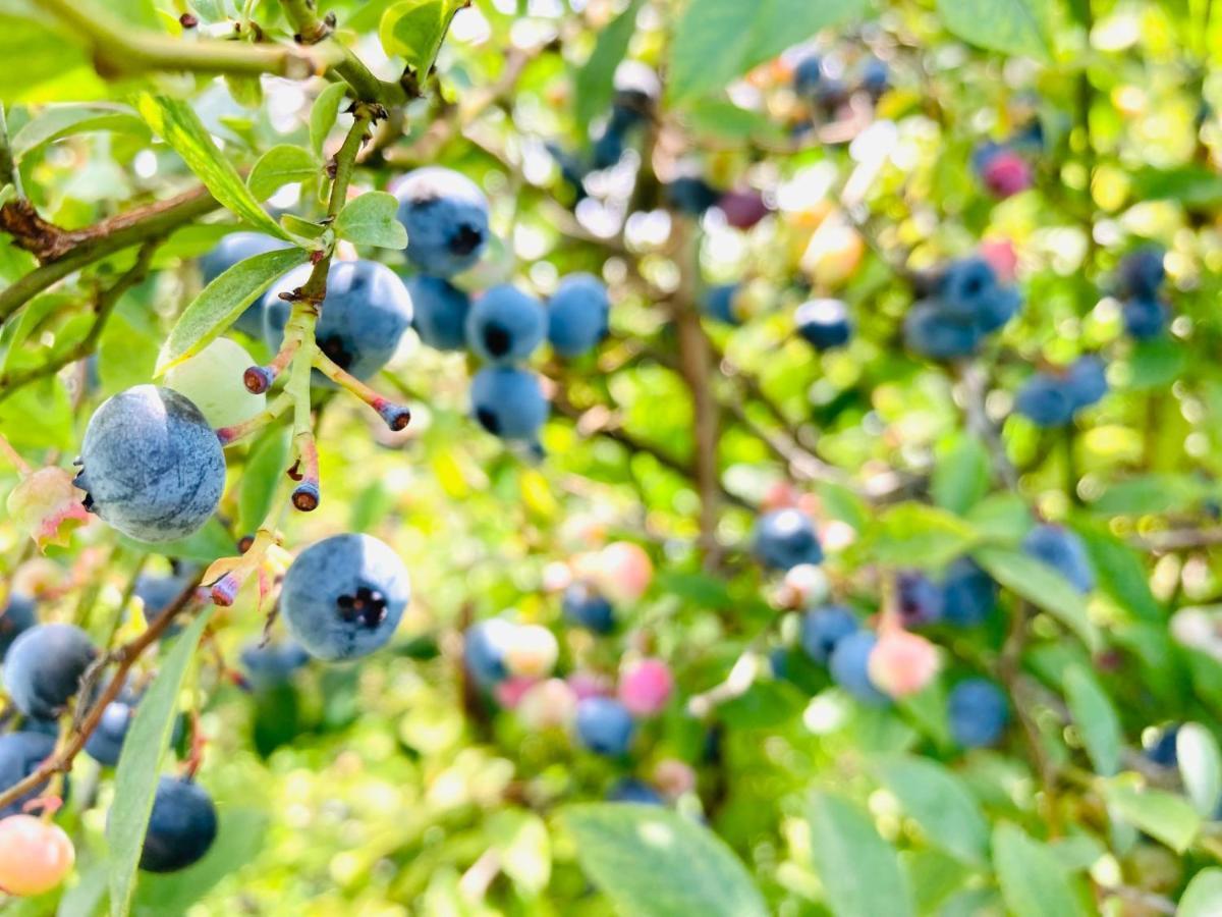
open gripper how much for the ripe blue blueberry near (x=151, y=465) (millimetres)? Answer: 15 millimetres
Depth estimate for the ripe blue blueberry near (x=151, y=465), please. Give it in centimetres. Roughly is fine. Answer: 14 centimetres
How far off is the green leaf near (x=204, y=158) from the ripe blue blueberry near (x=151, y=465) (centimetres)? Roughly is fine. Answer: 3 centimetres
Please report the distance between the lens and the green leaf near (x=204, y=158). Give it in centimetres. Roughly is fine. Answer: 14 centimetres
